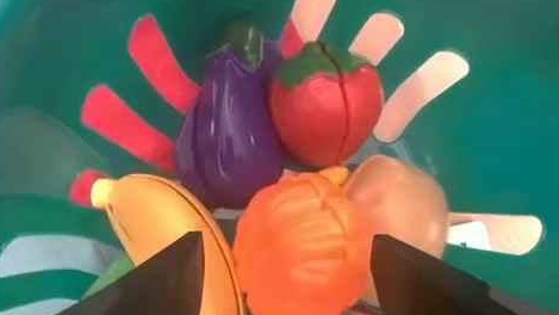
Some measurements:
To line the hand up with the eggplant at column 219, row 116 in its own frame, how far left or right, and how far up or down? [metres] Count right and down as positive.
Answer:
-0.022, -0.033
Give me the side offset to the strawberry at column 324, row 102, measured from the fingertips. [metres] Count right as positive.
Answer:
0.016
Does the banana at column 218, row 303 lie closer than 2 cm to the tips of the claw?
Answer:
no
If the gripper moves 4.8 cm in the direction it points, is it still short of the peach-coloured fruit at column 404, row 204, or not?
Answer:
no
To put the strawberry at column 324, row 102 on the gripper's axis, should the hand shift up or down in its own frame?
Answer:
up
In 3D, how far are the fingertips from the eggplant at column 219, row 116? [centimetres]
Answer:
6.3
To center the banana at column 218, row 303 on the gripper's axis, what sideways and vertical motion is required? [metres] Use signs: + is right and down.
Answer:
-0.022, 0.027
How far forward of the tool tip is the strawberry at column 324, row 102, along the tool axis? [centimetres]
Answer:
4.7
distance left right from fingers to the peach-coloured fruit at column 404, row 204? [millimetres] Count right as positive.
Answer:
45
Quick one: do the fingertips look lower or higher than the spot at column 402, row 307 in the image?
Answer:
higher
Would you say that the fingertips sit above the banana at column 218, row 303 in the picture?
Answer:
yes
